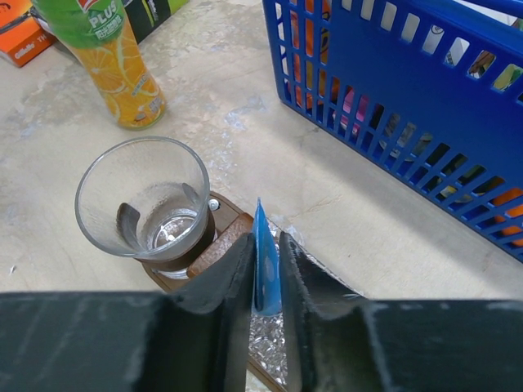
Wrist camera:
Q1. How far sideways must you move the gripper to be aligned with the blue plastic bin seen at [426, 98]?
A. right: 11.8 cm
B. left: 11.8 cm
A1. A. right: 11.8 cm

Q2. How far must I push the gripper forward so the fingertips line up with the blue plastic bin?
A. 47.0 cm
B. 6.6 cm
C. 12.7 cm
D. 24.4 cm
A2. C. 12.7 cm

